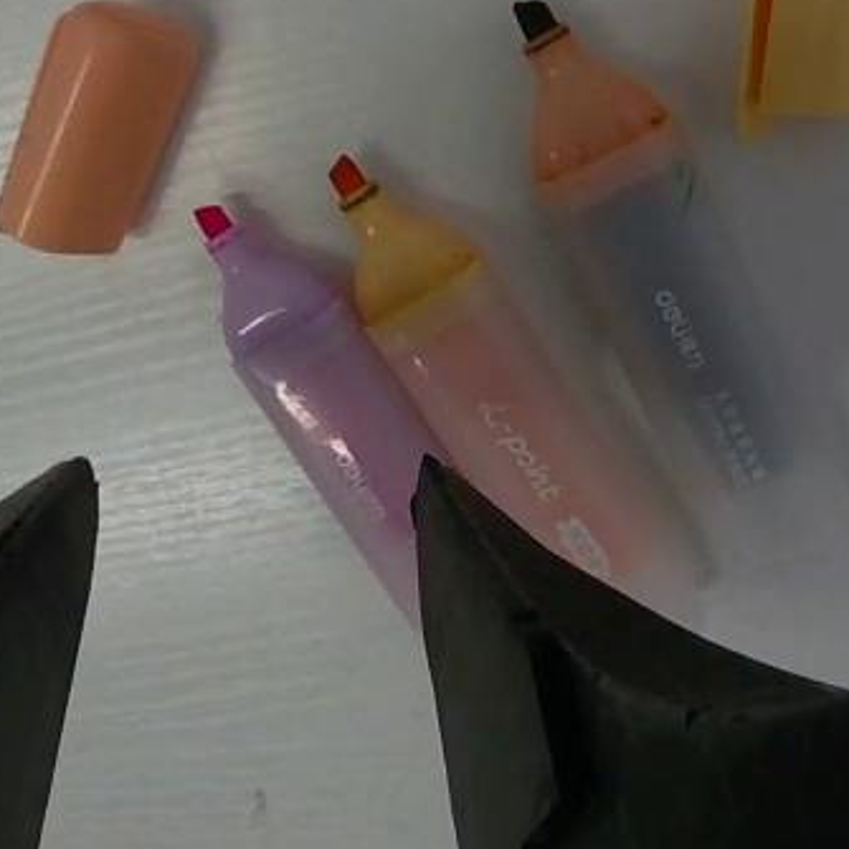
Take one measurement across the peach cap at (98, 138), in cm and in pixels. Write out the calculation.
Real span ≈ 4.1 cm
Endpoints: (61, 254), (142, 6)
Span in pixels = √((142 − 61)² + (254 − 6)²) = 261 px
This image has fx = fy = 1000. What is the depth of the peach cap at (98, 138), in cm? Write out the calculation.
Depth = focal length × real span ÷ span in pixels = 1000 × 4.1 ÷ 261 = 15.7 cm
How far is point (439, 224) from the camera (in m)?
0.163
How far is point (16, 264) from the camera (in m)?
0.187
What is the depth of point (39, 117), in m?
0.156
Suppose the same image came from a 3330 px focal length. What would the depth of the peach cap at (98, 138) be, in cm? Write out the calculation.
Depth = focal length × real span ÷ span in pixels = 3330 × 4.1 ÷ 261 = 52.3 cm
